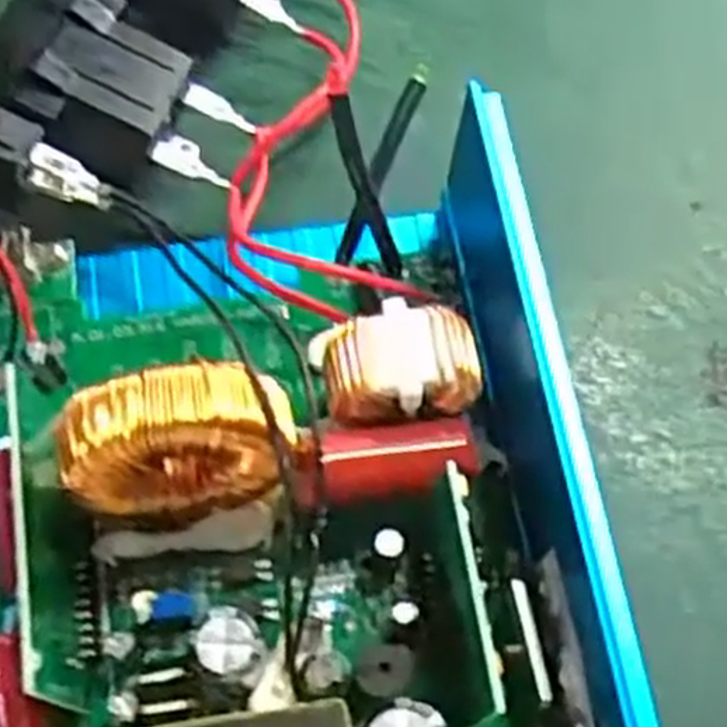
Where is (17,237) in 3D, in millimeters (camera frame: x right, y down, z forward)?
(-74, -26, 239)

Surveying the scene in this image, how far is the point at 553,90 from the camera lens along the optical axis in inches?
11.62

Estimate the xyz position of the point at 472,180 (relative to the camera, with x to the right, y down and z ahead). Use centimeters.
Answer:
(2.4, -3.9, 24.2)

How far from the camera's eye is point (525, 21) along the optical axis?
30.1cm

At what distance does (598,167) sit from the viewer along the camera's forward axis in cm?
28.5

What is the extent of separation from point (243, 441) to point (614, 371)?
0.106 metres

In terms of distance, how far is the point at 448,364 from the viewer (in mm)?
204

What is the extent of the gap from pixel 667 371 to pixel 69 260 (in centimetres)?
14.0

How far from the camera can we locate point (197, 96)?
265mm

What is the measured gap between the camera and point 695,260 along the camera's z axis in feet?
0.891

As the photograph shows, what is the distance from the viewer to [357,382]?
8.06 inches

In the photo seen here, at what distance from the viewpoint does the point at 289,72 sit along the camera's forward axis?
289 millimetres

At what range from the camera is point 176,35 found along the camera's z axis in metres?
0.280

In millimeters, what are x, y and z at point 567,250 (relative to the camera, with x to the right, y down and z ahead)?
(51, -27, 270)

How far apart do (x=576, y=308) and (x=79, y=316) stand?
0.116m

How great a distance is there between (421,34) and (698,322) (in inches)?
4.22
